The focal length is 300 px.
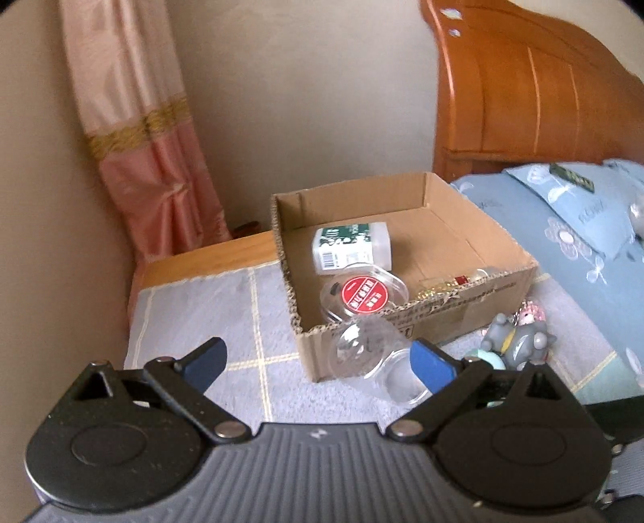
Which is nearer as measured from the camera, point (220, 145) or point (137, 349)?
point (137, 349)

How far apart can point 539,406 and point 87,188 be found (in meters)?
0.704

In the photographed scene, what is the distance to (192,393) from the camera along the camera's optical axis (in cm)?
7.6

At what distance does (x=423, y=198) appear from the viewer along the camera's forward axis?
1.502ft

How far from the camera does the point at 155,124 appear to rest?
463mm

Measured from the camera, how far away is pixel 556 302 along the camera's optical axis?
0.299 m

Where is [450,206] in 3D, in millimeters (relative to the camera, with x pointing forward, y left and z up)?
(396, -189, 93)

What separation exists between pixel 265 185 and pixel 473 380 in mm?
934

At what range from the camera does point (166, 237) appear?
1.969 feet

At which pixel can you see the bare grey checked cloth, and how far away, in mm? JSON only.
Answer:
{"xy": [209, 306], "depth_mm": 341}

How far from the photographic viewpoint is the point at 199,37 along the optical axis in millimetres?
592

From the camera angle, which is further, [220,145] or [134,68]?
[220,145]

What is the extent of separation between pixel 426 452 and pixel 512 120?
0.994 metres

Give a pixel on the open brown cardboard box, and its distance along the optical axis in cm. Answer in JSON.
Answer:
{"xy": [407, 246], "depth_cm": 38.7}

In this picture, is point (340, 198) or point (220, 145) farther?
point (220, 145)

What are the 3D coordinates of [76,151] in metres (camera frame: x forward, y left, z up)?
(0.416, 0.484, 0.239)

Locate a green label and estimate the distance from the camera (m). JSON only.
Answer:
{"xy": [352, 246], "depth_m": 0.313}

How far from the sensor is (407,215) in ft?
1.470

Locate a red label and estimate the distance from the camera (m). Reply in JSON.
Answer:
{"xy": [364, 294], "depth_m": 0.271}

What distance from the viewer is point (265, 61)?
2.238 feet

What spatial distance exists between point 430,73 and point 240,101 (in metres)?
0.596
